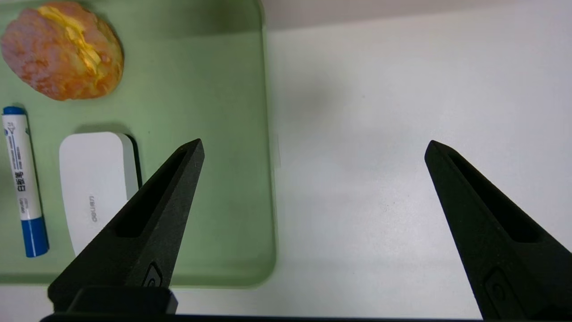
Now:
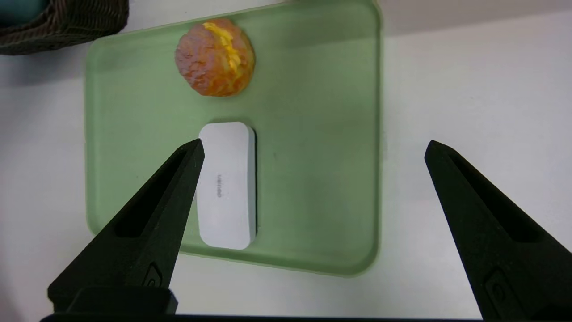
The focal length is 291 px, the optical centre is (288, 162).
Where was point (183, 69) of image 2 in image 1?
[16, 69]
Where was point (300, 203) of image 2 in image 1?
[194, 216]
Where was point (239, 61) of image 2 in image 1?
[98, 58]
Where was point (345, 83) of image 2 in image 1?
[231, 83]
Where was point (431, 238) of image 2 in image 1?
[327, 239]
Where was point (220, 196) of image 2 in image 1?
[95, 220]
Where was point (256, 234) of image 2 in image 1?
hidden
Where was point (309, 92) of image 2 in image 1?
[191, 93]
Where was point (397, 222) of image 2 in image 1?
[294, 227]
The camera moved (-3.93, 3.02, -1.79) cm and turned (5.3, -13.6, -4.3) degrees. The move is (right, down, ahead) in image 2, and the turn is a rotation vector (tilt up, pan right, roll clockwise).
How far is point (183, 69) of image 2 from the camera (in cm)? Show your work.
Match in image 1: (16, 69)
Lens distortion: small
Corrected for the turn = (16, 69) rotated by (-5.3, 13.6, 4.3) degrees = (133, 96)
Shift in x = 133 - 183 = -50 px
Pixels from centre = 133 - 288 = -155 px
Depth = (focal length * move right - pixels from centre * move ahead) / shift = (291 * (-3.93) - (-155) * (-1.79)) / (-50) = (-1143.63 - 277.45) / (-50) = -1421.08 / (-50) = 28.4 cm
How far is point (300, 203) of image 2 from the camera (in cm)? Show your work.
Match in image 1: (194, 216)
Lens distortion: small
Corrected for the turn = (194, 216) rotated by (-5.3, 13.6, 4.3) degrees = (260, 237)
Shift in x = 260 - 300 = -40 px
Pixels from centre = 260 - 288 = -28 px
Depth = (focal length * move right - pixels from centre * move ahead) / shift = (291 * (-3.93) - (-28) * (-1.79)) / (-40) = (-1143.63 - 50.12) / (-40) = -1193.75 / (-40) = 29.8 cm
